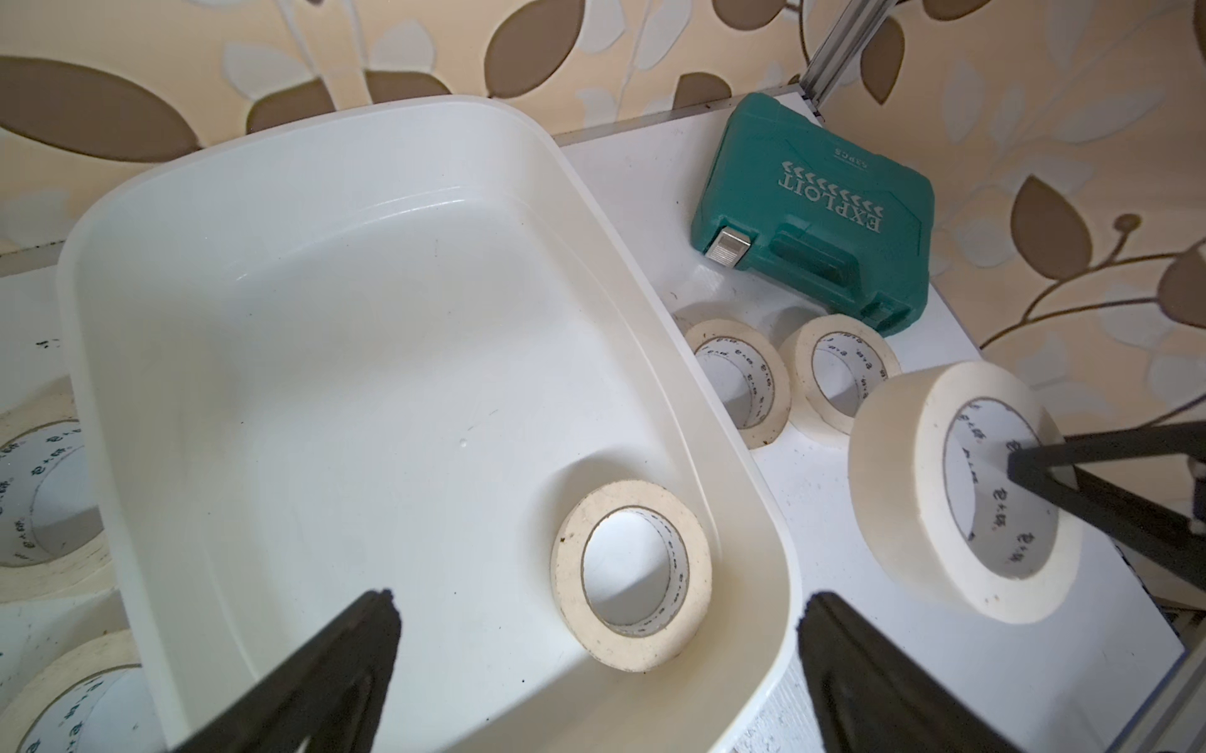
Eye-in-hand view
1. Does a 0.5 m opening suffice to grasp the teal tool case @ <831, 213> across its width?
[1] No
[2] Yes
2
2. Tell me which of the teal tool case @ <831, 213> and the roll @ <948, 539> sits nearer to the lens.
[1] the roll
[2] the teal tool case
1
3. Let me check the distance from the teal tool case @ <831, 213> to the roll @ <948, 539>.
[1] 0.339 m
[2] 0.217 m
1
